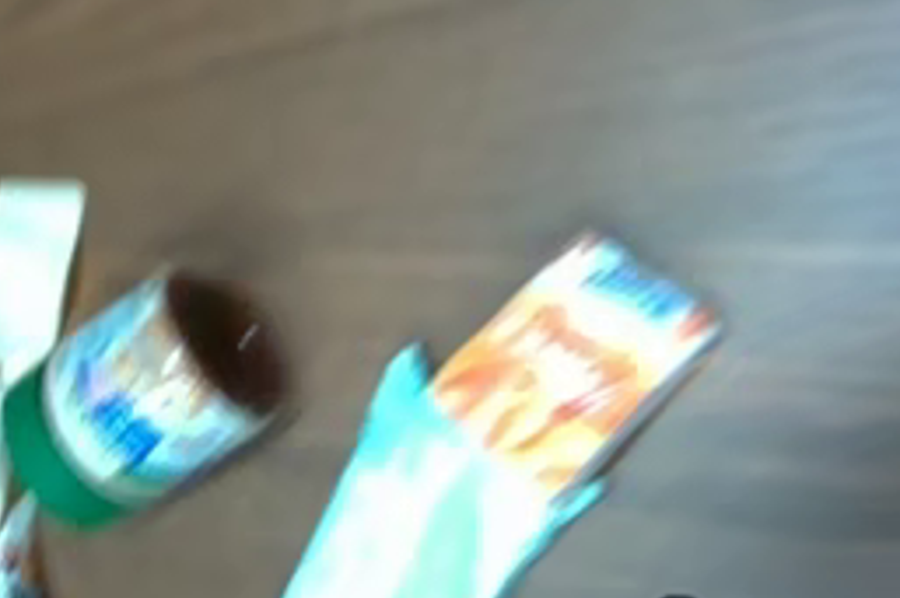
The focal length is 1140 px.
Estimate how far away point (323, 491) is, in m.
0.420
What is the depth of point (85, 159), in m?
0.481
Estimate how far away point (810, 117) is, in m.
0.354
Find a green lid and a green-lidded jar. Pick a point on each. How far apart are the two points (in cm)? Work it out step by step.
Green lid: pixel (47, 477), depth ≈ 39.9 cm
Green-lidded jar: pixel (148, 396), depth ≈ 38.0 cm
Difference in the image plane ≈ 4.9 cm
Depth difference = 39.9 − 38.0 = 1.9 cm
Total distance = √(difference in the image plane² + depth difference²) = √(4.9² + 1.9²) = 5.3 cm
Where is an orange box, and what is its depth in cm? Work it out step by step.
Position in the image: (562, 375)
Edges: (491, 450), (653, 271)
Size in pixels = √((653 − 491)² + (450 − 271)²) = 241 px
True size ≈ 7.6 cm
Depth = focal length × true size ÷ size in pixels = 1140 × 7.6 ÷ 241 = 36.0 cm
